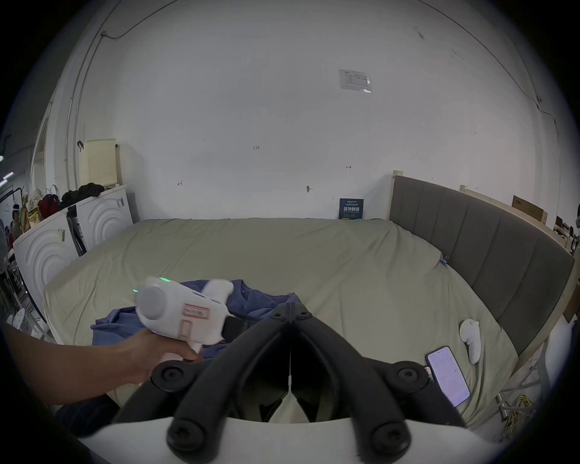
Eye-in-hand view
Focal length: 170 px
Which sits in front relative to the camera, the spot at (x=410, y=345) or the spot at (x=297, y=99)?
the spot at (x=410, y=345)
Range to the spot at (x=385, y=166)? Report lengths in meters.
1.033 metres
Estimate the camera's range to the spot at (x=251, y=183). Report lengths in meters.
1.132 metres
Give the depth of the spot at (x=373, y=110) relative to the camera. Report lengths in meters.
0.890 metres
What distance is the spot at (x=369, y=113) from the camera at? Report lengths in meters.
0.901 metres
Not the pixel distance, the real one: how far is the spot at (x=251, y=183) from the spot at (x=410, y=345)? Report lengths in meters.
1.178 metres
